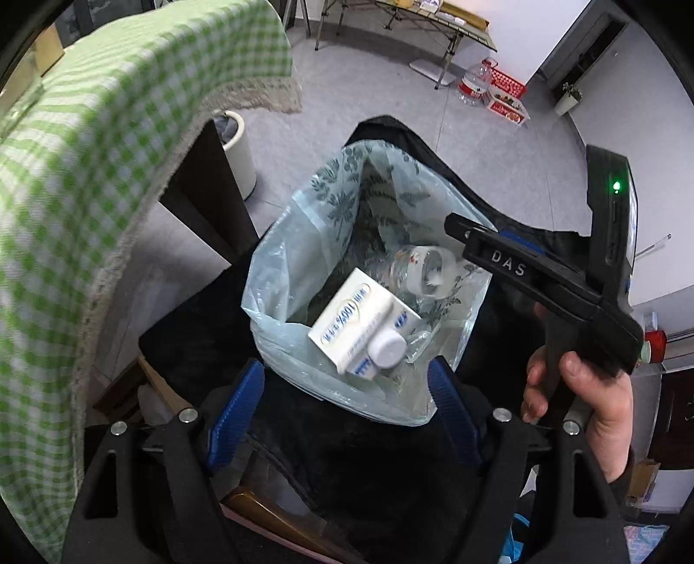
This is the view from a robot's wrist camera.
In this photo, of the point at (476, 157) and the point at (173, 176), the one closer to the camera is the point at (173, 176).
In this photo, of the point at (229, 153) and the point at (540, 333), the one closer to the camera is the point at (540, 333).
In this photo, of the point at (534, 201) and the point at (399, 210), the one closer to the camera is the point at (399, 210).
Along the camera's viewing axis, the point at (384, 522) is 24 cm out.
Between the point at (173, 176) and the point at (384, 522), the distance is 45 cm.
The segment joining the point at (476, 157) and the point at (229, 153) has a length of 115 cm.
The point at (399, 210) and the point at (540, 333) sit about 26 cm from each other.
